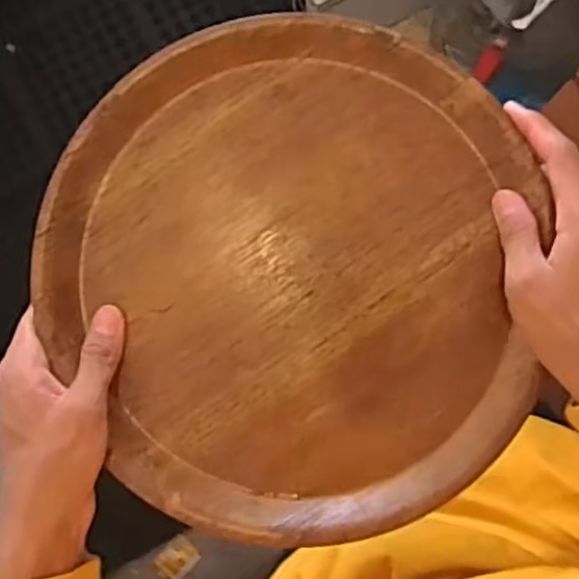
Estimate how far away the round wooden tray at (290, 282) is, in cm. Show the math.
Edge pixels: (290, 12), (290, 548)
True span ≈ 30.9 cm
Span in the image = 548 - 12 = 536 px
Focal length ≈ 740 px
Distance = focal length × true span / span in the image = 740 × 30.9 / 536 = 42.7 cm
